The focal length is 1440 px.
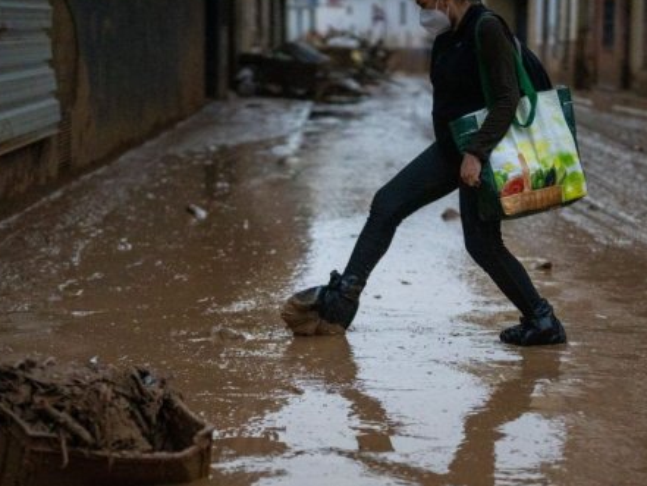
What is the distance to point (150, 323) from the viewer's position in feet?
21.8

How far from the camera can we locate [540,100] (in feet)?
19.6

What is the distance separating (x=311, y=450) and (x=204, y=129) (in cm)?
1593

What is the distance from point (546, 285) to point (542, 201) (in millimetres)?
1929

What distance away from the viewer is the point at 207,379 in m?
5.56

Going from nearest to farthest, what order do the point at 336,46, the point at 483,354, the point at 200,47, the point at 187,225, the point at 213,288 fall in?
the point at 483,354 → the point at 213,288 → the point at 187,225 → the point at 200,47 → the point at 336,46

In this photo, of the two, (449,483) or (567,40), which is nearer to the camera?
(449,483)

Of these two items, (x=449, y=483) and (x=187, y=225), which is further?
(x=187, y=225)

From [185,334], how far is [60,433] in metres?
2.41

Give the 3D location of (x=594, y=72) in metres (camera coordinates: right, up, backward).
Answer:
(6.92, 4.34, -36.84)

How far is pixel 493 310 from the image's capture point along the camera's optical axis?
7011 millimetres

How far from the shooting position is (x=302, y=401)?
17.1 ft

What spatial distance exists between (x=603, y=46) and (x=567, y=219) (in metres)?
26.2

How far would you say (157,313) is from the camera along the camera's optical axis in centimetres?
690

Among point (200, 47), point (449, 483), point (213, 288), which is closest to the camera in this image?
point (449, 483)

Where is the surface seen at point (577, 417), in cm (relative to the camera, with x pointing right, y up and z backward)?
(88, -60, -498)

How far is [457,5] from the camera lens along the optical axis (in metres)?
5.91

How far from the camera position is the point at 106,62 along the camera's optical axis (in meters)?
14.6

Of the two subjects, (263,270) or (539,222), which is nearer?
(263,270)

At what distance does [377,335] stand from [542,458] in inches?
75.9

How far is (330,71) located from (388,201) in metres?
26.2

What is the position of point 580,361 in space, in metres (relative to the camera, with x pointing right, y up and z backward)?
(1.04, -0.48, -5.86)

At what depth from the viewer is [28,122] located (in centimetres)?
1044
